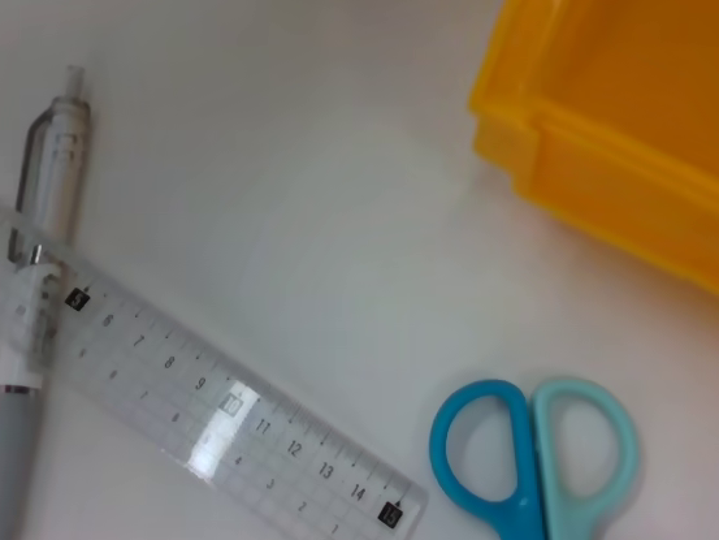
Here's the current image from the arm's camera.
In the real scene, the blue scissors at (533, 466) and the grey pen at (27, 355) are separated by 13 cm, point to point.
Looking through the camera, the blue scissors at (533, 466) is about 20 cm away.
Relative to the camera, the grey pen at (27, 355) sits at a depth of 21 cm.
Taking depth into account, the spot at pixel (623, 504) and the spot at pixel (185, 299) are 13 cm apart.
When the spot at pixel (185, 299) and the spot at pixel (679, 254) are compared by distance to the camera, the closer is the spot at pixel (679, 254).
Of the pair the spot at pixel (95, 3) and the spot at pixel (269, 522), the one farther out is the spot at pixel (95, 3).
